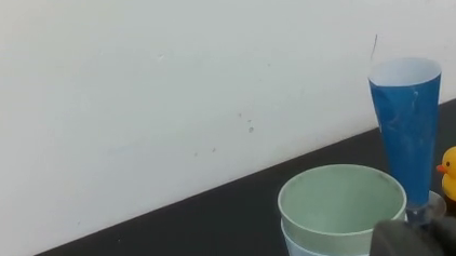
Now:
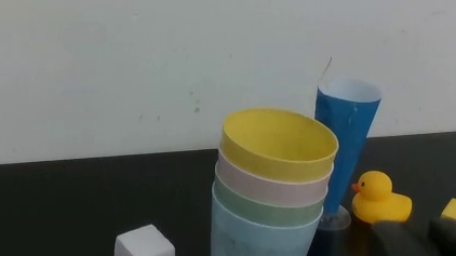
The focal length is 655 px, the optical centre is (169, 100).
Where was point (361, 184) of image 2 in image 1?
[446, 164]
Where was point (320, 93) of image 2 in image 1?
[373, 85]
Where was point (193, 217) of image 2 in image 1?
[276, 248]
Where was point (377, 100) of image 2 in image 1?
[437, 76]
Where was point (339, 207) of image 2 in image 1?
[430, 194]
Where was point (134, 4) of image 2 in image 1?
[155, 47]
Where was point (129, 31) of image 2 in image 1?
[158, 74]
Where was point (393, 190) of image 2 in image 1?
out of view
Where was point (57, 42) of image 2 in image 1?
[90, 107]
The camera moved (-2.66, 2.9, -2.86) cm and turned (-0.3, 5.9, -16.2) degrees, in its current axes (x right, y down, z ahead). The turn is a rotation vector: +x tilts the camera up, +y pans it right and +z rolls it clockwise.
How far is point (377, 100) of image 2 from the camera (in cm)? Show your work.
Match in image 1: (437, 76)
Lens distortion: small
Without the rotation = (437, 76) rotated by (0.3, -5.9, 16.2) degrees = (359, 137)
Disparity in y = 137 - 100 = 37 px
Pixels from centre = 137 - 100 = 37 px
Depth = (focal length · move down - pixels from centre · move ahead) / disparity = (655 · 2.9 - 37 · (-2.86)) / 37 = (1899.5 - (-105.82)) / 37 = 2005.32 / 37 = 54.2 cm
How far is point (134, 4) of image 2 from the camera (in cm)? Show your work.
Match in image 1: (155, 47)
Lens distortion: small
Without the rotation = (155, 47) rotated by (0.3, -5.9, 16.2) degrees = (104, 32)
Disparity in x = 104 - 134 = -30 px
Pixels from centre = 104 - 169 = -65 px
Depth = (focal length · move right - pixels from centre · move ahead) / disparity = (655 · (-2.66) - (-65) · (-2.86)) / (-30) = (-1742.3 - 185.9) / (-30) = -1928.2 / (-30) = 64.3 cm
